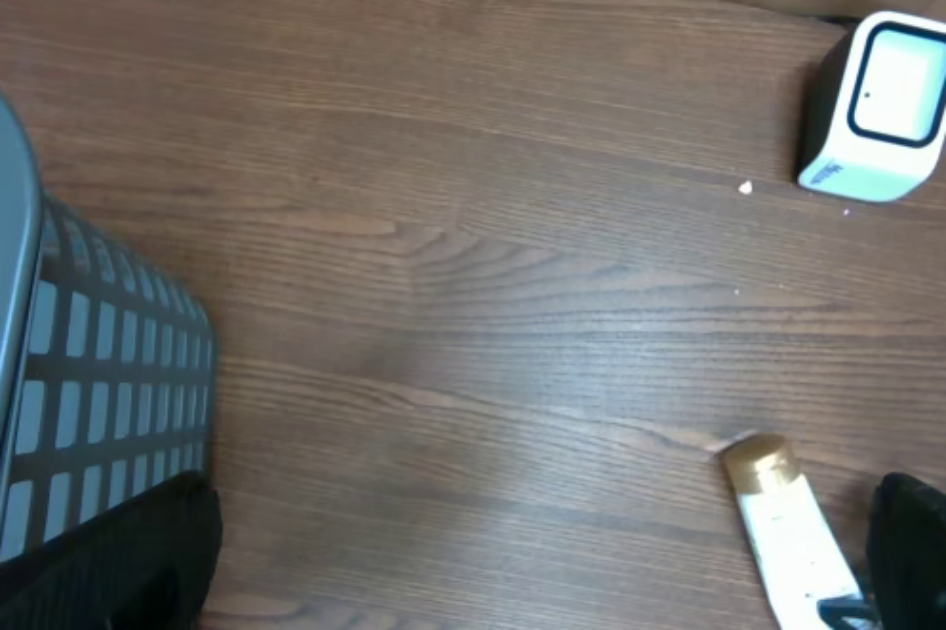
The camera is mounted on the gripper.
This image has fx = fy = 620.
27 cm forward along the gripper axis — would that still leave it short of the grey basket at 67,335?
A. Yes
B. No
B
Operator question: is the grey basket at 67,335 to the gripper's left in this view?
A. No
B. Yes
B
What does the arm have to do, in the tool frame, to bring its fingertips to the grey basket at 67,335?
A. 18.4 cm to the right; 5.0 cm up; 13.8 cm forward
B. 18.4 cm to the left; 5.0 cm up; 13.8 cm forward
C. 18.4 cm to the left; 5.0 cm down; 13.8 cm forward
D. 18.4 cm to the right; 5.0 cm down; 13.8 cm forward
C
